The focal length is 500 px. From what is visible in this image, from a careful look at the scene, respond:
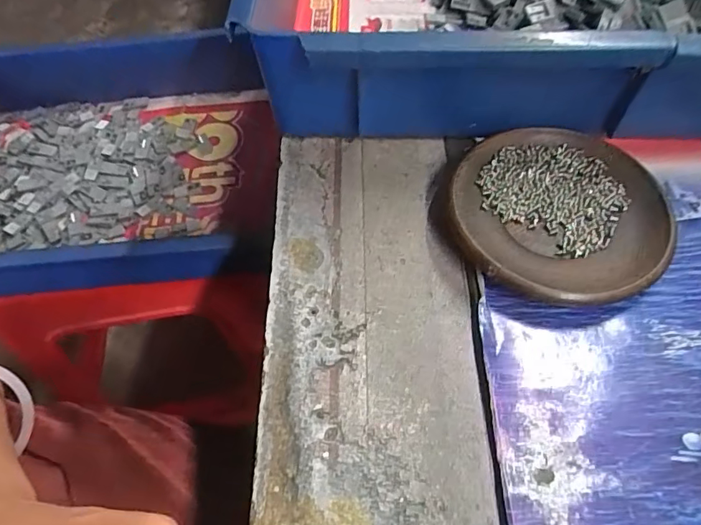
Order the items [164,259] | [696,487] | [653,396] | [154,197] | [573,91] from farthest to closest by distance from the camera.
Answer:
[154,197], [164,259], [573,91], [653,396], [696,487]

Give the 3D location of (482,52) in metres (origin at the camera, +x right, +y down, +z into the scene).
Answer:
(0.063, -0.100, 0.237)

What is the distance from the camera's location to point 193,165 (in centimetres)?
52.9

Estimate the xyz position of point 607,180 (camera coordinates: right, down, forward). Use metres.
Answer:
(0.142, -0.046, 0.274)

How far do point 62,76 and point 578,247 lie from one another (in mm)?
596

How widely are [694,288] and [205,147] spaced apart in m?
0.466

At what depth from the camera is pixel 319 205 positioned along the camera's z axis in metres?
0.284

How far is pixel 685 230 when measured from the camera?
0.269 metres

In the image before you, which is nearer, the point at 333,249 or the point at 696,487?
the point at 696,487

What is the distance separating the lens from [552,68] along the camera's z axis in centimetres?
24.8

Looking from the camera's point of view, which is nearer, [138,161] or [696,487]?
[696,487]

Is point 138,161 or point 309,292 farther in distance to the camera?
point 138,161

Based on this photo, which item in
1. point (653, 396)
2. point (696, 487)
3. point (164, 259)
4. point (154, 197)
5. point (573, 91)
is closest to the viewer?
point (696, 487)

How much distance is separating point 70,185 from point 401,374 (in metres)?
0.434

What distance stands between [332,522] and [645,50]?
25.6 cm

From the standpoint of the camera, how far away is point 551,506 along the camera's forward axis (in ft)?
0.647

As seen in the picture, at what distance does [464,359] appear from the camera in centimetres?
23.4

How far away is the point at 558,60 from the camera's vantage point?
24.2 centimetres

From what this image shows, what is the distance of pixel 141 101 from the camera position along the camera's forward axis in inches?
22.81

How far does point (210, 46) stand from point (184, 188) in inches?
6.28

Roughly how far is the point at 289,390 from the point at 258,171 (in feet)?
1.102

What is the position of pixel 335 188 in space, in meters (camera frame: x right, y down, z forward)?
(-0.009, -0.044, 0.290)

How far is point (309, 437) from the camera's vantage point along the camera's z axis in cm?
21.7
